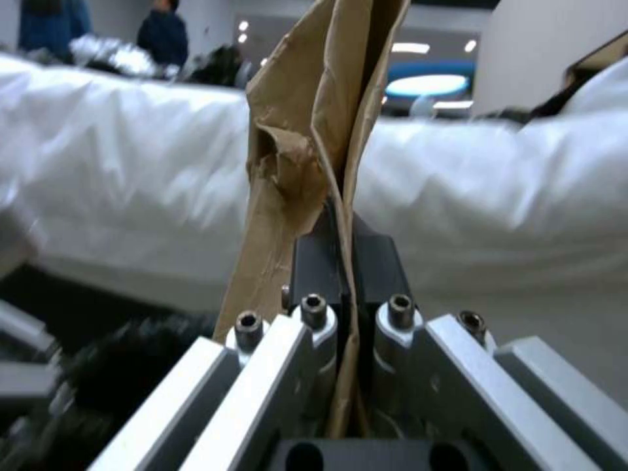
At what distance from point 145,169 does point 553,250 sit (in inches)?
16.48

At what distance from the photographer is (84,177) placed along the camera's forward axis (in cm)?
38.1

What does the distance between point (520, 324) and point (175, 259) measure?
0.36 meters

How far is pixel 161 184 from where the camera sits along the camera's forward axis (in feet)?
1.17

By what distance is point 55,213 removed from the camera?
0.39 metres

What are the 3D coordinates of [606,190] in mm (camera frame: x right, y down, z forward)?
(244, -30, 267)

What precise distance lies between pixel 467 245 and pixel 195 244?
27.6cm

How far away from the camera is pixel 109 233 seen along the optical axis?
378mm

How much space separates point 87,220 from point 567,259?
51.1 cm

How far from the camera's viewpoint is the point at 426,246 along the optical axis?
299 millimetres

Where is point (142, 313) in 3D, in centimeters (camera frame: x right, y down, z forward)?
(-23.7, 7.8, 43.8)

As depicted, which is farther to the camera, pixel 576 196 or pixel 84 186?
pixel 84 186

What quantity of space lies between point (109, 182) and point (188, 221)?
0.371 ft

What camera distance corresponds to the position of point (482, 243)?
286 mm

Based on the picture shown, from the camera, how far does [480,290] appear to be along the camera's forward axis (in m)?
0.31

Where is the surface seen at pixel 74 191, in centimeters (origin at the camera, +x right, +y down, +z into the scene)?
(-29.1, -4.2, 38.4)

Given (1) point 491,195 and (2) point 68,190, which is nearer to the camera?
(1) point 491,195

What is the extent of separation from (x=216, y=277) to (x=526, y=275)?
0.31 m

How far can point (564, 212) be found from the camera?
27.1 centimetres

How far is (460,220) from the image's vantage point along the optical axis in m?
0.28
